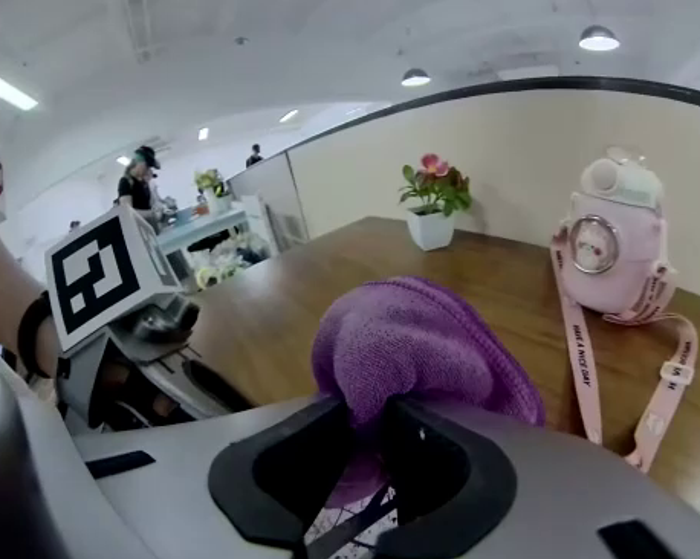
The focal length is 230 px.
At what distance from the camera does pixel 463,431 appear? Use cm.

Approximately 6.3 cm.

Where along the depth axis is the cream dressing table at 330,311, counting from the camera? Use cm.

I can't answer that: there isn't a cream dressing table in the photo.

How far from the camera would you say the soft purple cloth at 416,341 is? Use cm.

It's roughly 9.4 cm from the lens.

